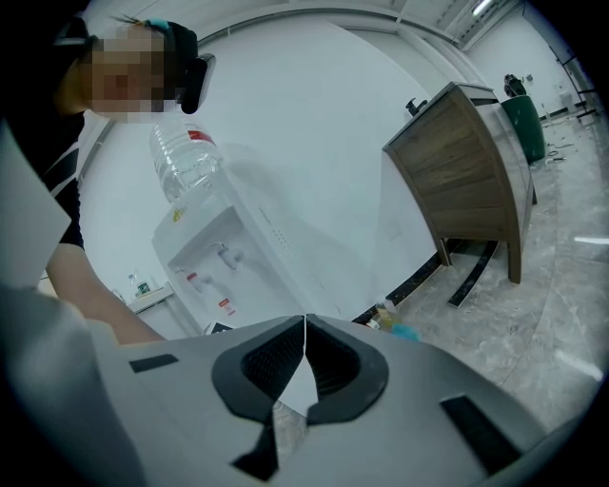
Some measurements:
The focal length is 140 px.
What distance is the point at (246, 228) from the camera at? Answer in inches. 11.1
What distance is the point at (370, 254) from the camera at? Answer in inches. 25.0
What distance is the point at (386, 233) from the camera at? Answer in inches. 24.8
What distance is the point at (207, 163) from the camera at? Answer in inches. 13.7
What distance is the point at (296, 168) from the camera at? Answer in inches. 23.7
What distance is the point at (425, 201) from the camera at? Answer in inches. 21.6
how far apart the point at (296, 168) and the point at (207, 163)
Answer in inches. 14.5
